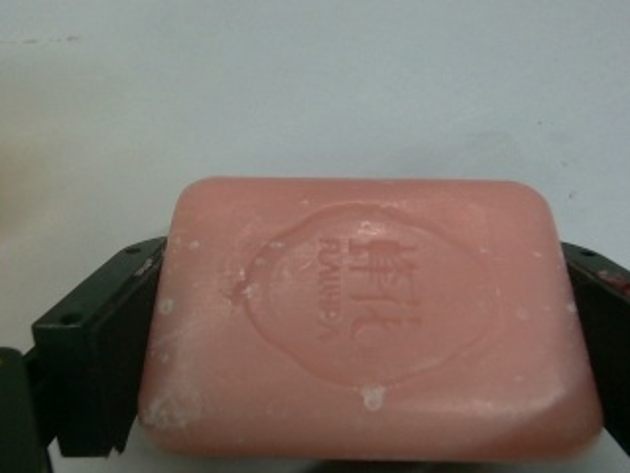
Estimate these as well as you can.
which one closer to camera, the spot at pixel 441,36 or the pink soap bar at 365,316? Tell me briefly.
The pink soap bar at 365,316 sits closer.
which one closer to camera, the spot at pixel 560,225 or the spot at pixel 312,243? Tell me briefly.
The spot at pixel 312,243 sits closer.
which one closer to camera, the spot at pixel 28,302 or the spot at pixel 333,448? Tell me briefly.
The spot at pixel 333,448 sits closer.
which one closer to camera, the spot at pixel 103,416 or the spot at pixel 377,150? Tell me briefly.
The spot at pixel 103,416 sits closer.
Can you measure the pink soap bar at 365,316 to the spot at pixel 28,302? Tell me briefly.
Around 0.086 m.
